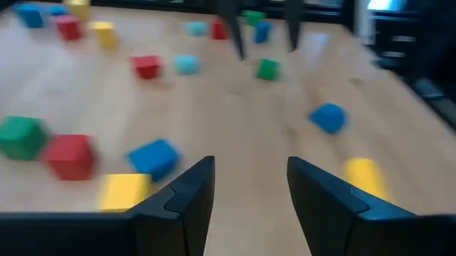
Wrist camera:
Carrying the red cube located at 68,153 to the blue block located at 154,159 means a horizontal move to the right in the frame.
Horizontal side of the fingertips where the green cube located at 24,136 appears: left
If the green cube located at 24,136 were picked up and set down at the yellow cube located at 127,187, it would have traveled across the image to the right.
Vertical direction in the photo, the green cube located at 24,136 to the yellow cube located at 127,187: down.
